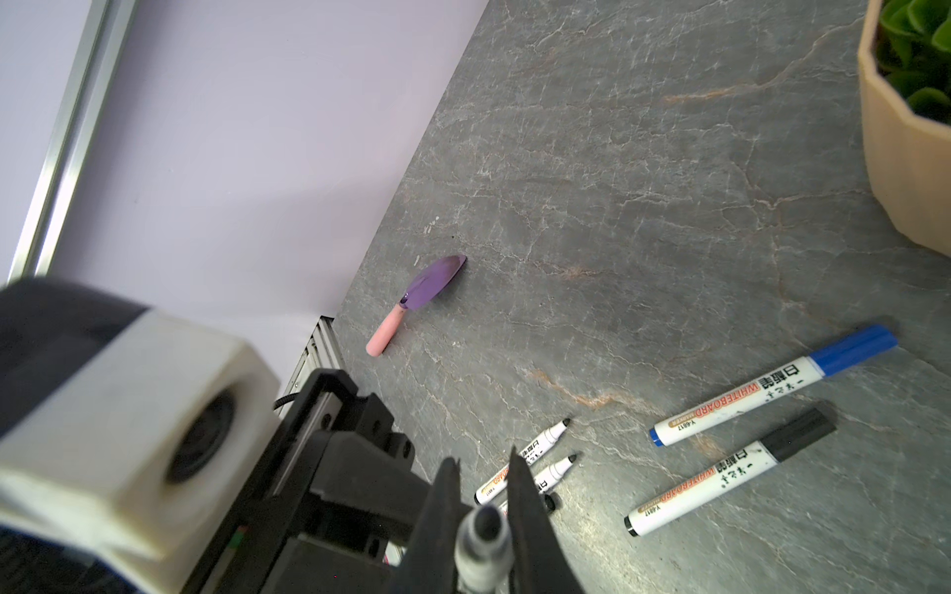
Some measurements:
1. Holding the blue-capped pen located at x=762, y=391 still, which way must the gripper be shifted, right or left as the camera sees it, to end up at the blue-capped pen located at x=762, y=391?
right
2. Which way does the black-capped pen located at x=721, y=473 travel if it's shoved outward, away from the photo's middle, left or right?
right
